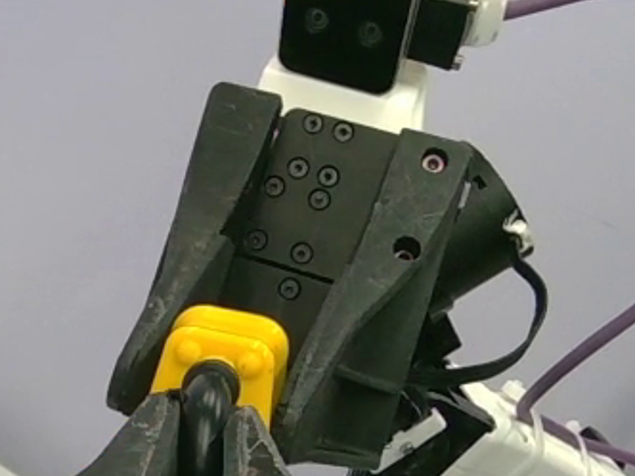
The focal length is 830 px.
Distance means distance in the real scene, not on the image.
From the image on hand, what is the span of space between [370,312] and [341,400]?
3.5 centimetres

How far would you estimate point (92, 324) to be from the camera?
0.866 metres

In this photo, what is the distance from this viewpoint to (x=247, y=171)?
245 mm

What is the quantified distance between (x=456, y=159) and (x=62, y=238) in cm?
66.8

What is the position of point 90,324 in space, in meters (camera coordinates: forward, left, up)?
(0.866, 0.244, -0.092)

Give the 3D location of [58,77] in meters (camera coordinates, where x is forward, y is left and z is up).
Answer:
(0.801, 0.253, 0.156)

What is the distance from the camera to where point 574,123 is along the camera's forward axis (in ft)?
2.601

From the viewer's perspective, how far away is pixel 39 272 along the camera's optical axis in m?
0.856

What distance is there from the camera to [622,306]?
83.4 cm

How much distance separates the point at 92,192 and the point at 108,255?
0.067 meters

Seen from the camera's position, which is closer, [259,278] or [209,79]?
[259,278]

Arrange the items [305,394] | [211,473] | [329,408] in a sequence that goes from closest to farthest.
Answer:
[211,473] → [305,394] → [329,408]

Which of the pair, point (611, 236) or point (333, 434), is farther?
point (611, 236)

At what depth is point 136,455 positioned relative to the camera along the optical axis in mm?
108

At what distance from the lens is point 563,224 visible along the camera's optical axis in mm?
817

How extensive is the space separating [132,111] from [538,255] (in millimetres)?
416

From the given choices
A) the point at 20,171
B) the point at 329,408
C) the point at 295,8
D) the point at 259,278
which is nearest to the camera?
the point at 329,408

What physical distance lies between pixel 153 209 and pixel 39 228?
128 millimetres

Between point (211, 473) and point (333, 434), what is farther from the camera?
point (333, 434)

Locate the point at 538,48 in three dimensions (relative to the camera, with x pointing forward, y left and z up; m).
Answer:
(0.778, -0.193, 0.166)

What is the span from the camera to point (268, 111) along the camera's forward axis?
0.841 feet

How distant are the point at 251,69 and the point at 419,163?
561 mm

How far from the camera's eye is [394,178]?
245 millimetres
